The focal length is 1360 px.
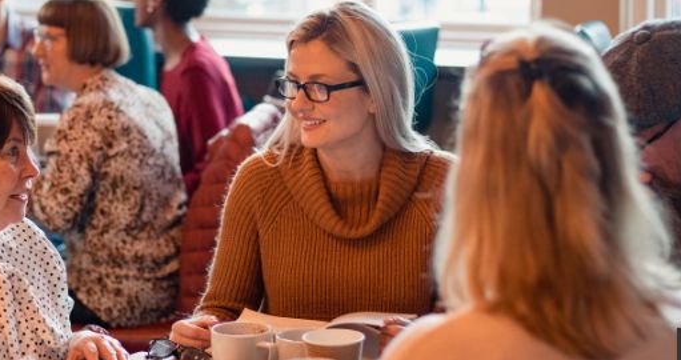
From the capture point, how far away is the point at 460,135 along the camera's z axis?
4.52 feet

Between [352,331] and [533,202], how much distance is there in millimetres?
754

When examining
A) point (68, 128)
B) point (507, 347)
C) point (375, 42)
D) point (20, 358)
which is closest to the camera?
point (507, 347)

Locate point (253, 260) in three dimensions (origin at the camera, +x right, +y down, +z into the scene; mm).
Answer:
(-164, 153, 2573)

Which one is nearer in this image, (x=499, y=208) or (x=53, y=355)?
(x=499, y=208)

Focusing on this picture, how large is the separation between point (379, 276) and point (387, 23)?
1.66ft

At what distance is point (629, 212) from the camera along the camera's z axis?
1358 millimetres

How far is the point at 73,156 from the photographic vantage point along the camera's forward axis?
3.41 meters

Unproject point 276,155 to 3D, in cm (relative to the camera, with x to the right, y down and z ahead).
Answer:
(-12, -5, 261)

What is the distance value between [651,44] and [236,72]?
130 inches

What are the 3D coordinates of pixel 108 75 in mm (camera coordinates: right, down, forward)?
(-622, -281, 3625)

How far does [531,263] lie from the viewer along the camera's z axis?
1316 millimetres

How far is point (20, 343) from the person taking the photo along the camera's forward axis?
2.21m

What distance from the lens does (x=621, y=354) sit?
1.34m

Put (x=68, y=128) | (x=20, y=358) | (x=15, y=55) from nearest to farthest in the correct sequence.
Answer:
(x=20, y=358)
(x=68, y=128)
(x=15, y=55)

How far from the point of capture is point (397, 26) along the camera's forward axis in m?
4.44

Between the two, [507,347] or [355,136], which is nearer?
[507,347]

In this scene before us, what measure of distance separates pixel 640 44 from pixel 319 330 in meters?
0.67

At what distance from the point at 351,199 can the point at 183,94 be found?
1.91 metres

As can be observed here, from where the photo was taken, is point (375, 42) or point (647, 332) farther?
point (375, 42)

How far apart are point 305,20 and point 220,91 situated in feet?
6.03

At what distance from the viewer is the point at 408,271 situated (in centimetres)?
248

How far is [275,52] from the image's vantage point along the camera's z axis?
5.29 m
